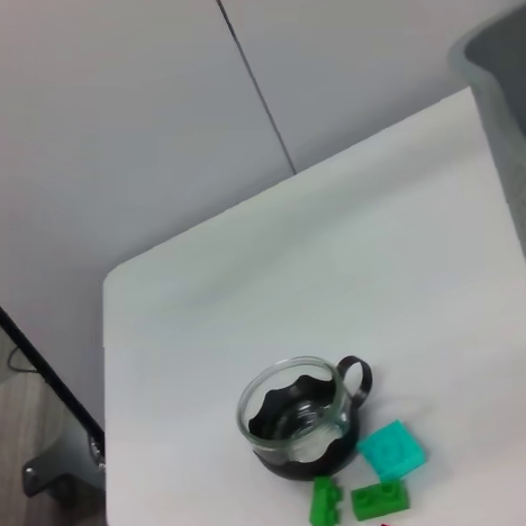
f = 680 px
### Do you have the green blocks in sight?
Yes

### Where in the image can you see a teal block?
<391, 451>

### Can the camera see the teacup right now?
Yes

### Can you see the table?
Yes

